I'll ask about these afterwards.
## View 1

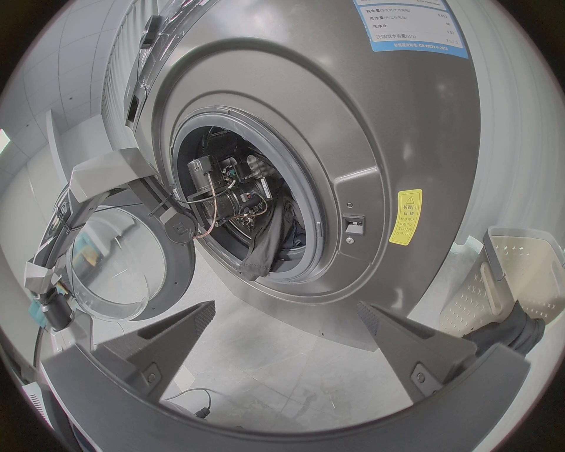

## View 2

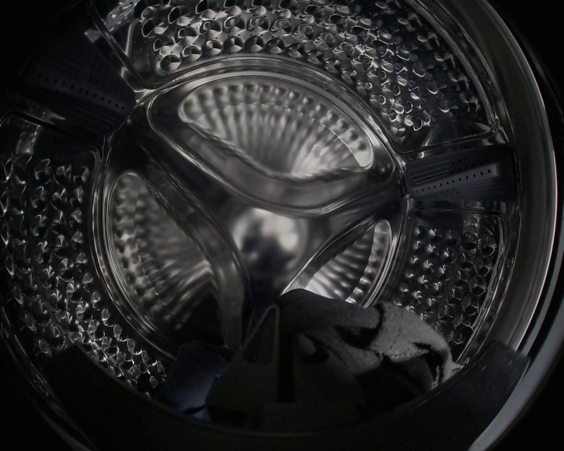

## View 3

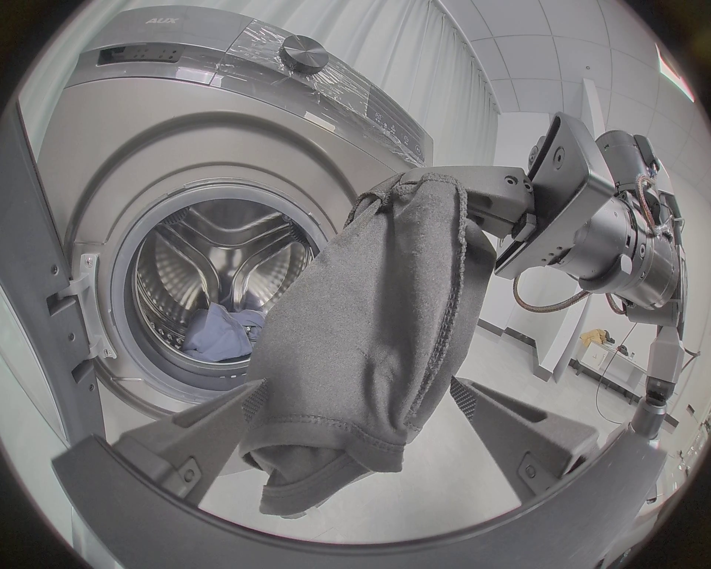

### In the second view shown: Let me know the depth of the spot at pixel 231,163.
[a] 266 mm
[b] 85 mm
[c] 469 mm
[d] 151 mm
d

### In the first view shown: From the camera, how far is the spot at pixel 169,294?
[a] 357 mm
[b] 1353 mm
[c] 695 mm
a

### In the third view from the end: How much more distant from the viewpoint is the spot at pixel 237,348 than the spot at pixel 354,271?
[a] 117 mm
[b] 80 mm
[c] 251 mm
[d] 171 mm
c

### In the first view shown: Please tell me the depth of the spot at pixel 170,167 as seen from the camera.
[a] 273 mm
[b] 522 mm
a

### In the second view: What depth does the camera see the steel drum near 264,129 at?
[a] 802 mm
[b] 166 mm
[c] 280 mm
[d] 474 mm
b

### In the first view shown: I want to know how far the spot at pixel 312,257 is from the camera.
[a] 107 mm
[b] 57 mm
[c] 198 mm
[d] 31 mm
c

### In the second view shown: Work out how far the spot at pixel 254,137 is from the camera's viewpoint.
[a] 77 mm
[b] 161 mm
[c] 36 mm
b

